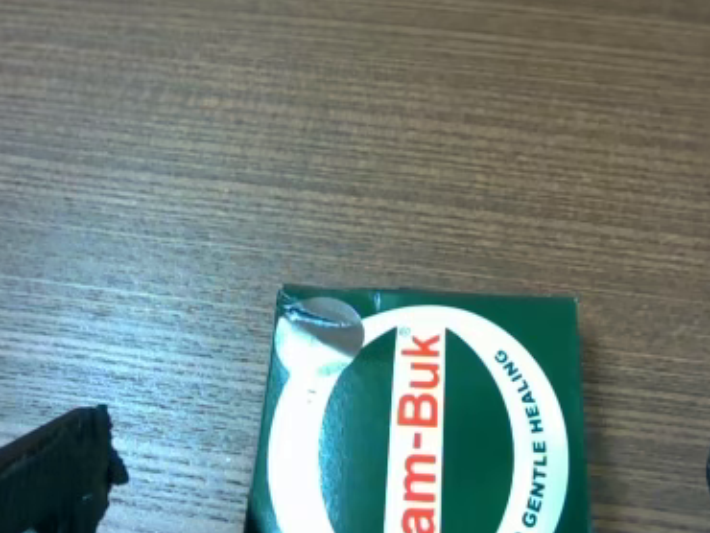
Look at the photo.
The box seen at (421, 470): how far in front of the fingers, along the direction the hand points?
Around 1.1 cm to go.
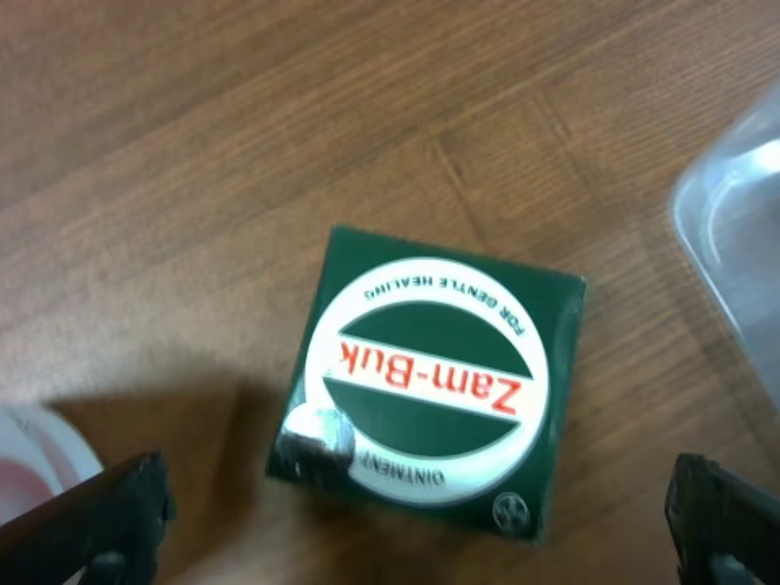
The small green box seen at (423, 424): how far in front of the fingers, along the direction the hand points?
Around 2.5 cm to go.
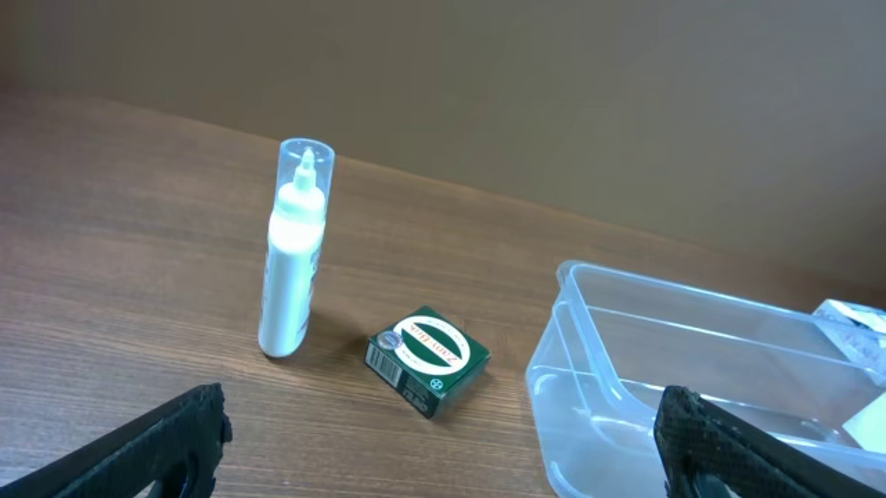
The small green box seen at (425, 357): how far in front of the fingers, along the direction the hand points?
Around 16.6 cm to go.
